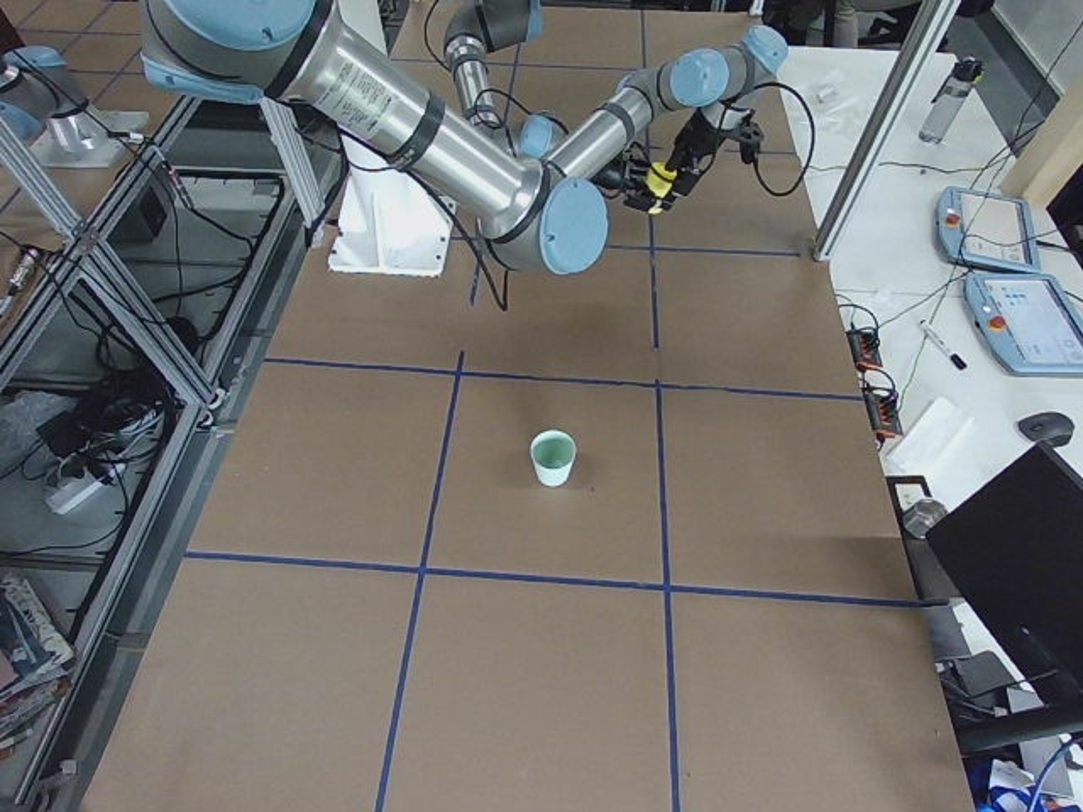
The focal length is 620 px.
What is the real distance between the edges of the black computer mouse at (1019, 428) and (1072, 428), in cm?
9.7
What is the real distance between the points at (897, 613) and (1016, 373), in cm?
73.4
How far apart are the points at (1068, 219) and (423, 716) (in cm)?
220.4
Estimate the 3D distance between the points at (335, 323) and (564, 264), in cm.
72.1
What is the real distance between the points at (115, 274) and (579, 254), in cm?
147.5
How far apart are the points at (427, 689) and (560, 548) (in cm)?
29.5
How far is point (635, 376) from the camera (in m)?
1.253
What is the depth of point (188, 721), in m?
0.898
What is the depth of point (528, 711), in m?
0.906
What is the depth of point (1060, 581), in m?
0.775
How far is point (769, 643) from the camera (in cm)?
95.7
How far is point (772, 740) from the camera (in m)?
0.883
